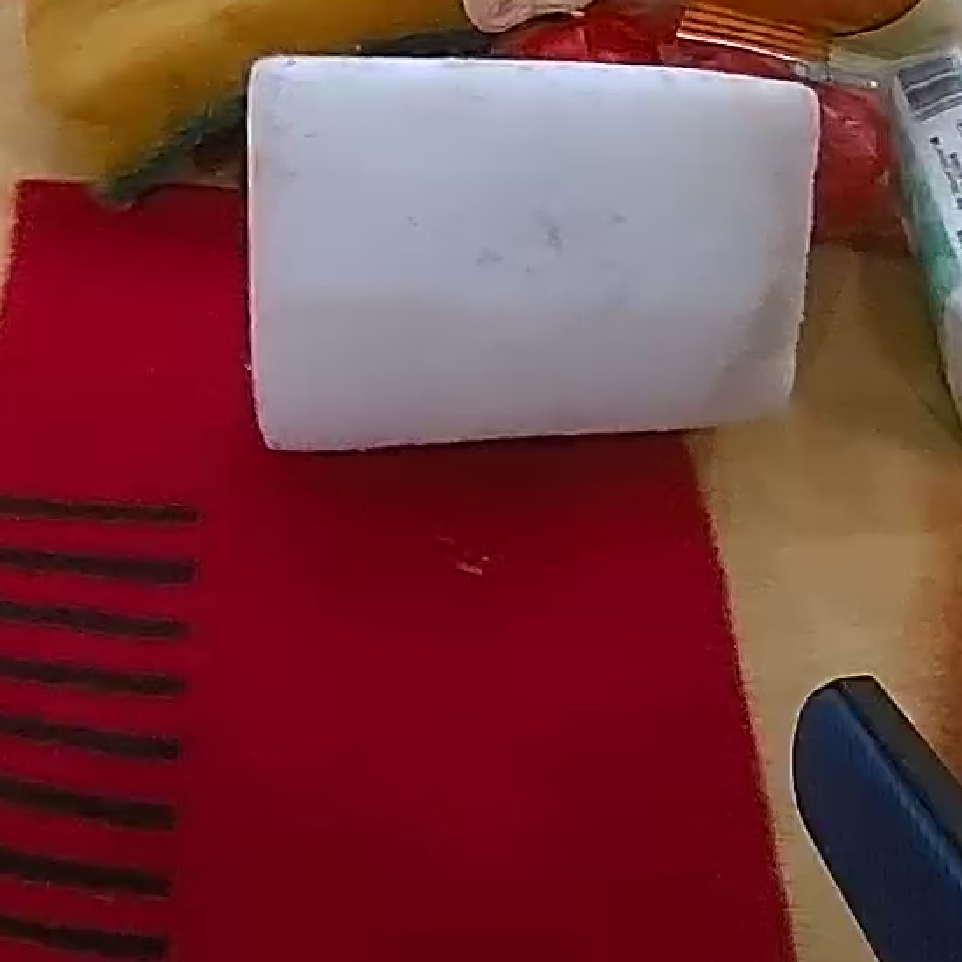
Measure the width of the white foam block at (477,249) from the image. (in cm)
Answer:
5.6 centimeters.
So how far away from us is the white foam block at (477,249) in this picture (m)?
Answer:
0.151 meters.
